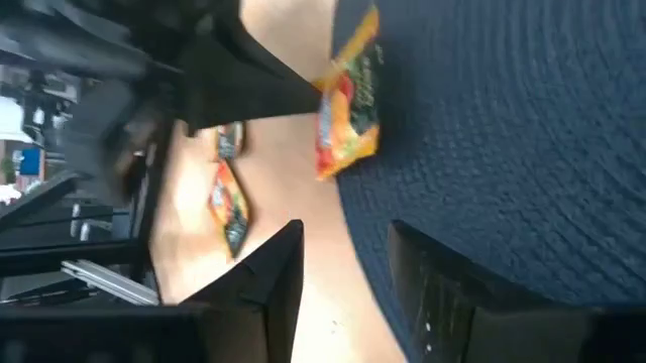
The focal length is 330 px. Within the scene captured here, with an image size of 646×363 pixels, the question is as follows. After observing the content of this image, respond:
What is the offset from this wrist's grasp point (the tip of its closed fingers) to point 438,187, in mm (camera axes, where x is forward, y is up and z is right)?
(26, 16, 37)

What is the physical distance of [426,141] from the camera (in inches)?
5.50

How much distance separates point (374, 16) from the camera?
157 millimetres

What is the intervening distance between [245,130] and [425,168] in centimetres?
17.6

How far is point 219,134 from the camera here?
0.305m

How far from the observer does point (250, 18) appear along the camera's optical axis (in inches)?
10.65

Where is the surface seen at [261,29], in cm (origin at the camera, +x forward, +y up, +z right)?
(25.5, 11.9, -4.8)

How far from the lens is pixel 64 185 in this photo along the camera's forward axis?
0.405 metres

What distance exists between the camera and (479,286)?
0.203ft

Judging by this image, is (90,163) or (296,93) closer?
(90,163)

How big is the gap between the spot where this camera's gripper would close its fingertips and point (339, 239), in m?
0.075

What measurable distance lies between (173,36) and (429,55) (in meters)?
0.125

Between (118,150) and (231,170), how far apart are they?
0.149m

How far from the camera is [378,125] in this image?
16.0 centimetres

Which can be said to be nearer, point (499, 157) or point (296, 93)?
point (499, 157)

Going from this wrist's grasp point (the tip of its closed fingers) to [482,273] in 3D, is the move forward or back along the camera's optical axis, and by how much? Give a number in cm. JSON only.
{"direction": "back", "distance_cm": 4.2}

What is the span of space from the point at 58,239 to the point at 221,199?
33.8 cm

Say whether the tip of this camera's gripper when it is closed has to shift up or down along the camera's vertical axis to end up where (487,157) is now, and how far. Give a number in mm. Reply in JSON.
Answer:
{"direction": "up", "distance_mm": 27}

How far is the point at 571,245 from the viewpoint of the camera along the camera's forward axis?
0.100m

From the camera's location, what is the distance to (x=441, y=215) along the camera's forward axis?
0.439 ft

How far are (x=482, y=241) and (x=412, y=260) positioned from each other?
0.166ft

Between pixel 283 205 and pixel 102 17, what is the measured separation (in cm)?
14.2

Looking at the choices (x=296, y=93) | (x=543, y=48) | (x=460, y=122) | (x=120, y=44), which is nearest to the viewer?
(x=543, y=48)

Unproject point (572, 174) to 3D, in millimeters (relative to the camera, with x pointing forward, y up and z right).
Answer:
(100, 2, 77)

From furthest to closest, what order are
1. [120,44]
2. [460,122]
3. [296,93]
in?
[296,93], [120,44], [460,122]

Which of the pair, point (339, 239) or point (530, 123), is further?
point (339, 239)

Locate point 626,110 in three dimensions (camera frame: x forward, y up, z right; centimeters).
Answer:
(9.0, 2.0, 8.5)
